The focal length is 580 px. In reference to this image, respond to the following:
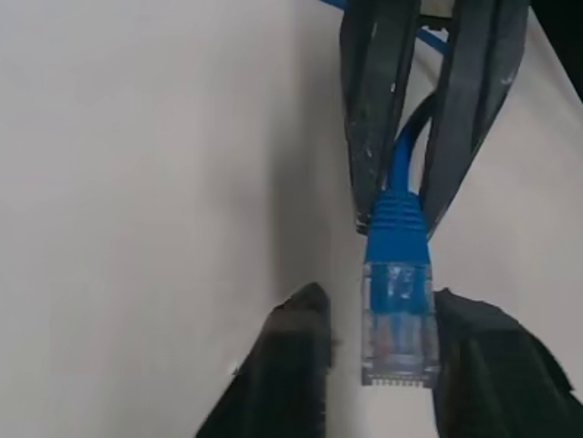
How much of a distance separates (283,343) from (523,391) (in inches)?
1.23

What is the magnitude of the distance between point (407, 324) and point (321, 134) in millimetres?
170

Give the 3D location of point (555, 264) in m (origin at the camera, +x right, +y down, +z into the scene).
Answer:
(0.095, 0.016, 0.200)

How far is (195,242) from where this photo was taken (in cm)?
20.4

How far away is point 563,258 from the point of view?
0.661ft

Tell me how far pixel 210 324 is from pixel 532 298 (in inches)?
4.21

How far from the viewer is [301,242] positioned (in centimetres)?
20.5

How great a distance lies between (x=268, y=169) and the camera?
0.231 meters

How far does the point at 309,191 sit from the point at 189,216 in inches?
1.80

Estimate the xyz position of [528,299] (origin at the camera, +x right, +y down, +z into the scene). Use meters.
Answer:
(0.080, 0.027, 0.188)

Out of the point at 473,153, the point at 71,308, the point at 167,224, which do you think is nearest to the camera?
the point at 473,153

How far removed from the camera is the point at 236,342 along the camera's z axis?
0.176 meters

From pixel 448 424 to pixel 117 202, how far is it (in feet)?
0.542

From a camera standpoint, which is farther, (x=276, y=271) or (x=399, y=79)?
(x=276, y=271)

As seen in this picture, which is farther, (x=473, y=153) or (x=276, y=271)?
(x=276, y=271)

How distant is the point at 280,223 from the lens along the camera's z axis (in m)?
0.211

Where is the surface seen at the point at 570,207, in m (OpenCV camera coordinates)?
(0.110, -0.005, 0.220)

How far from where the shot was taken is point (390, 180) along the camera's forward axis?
0.354 feet

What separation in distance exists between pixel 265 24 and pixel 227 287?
16.9 cm

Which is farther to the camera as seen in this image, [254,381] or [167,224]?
[167,224]

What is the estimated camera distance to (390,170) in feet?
0.354

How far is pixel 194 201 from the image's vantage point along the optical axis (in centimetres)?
21.8

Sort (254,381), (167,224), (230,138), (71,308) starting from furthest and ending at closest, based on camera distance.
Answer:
(230,138)
(167,224)
(71,308)
(254,381)
